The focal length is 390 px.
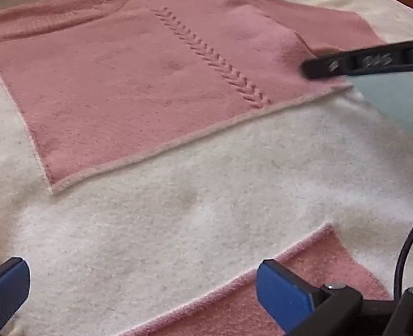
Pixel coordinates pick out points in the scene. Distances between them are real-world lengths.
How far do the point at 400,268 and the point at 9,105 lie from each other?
292 mm

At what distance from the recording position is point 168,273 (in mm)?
191

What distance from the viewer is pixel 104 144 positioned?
0.244 m

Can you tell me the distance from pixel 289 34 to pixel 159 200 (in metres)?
0.247

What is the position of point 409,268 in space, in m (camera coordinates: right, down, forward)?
(0.135, 0.063, 0.222)

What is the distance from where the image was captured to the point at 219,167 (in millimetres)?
248

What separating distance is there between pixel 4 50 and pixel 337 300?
1.086 feet

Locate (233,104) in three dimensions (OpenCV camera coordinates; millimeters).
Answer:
(21, -48, 295)

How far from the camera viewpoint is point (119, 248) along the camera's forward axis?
0.641 feet

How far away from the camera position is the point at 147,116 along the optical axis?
0.887 ft

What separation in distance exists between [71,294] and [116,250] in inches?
1.31

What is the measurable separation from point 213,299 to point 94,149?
0.121 meters

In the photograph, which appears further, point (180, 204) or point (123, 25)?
point (123, 25)

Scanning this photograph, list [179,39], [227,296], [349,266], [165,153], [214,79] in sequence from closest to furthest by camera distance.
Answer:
[227,296], [349,266], [165,153], [214,79], [179,39]

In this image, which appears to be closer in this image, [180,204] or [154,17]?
[180,204]

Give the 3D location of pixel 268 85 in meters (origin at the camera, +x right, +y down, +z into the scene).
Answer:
(0.054, -0.070, 0.324)

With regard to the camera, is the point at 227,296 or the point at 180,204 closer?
the point at 227,296

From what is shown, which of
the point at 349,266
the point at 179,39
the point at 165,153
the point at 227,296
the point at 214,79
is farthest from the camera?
the point at 179,39

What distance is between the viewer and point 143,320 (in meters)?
0.171

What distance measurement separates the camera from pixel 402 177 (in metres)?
0.281

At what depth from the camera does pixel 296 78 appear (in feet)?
1.111

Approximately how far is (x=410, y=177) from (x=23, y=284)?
0.283m

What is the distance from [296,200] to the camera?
24.2 cm
